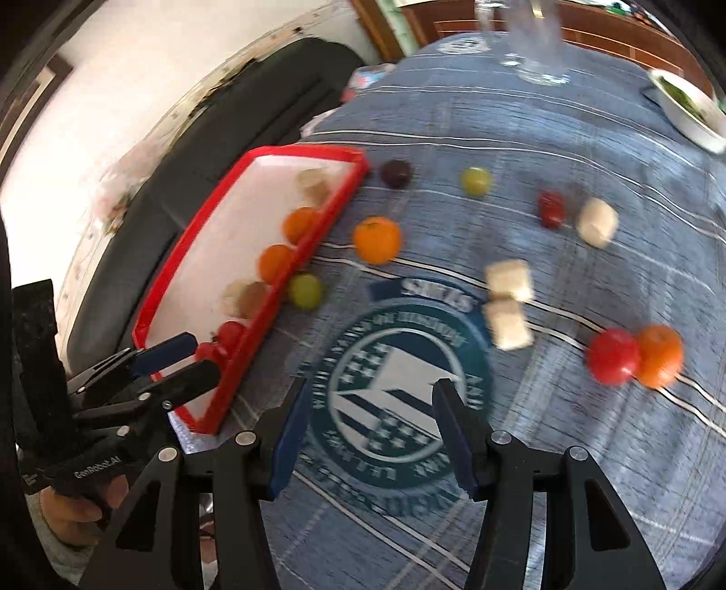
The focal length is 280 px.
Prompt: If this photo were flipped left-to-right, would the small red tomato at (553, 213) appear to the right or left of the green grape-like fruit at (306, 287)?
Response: left

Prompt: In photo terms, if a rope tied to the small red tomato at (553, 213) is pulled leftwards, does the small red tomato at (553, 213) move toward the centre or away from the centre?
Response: toward the centre

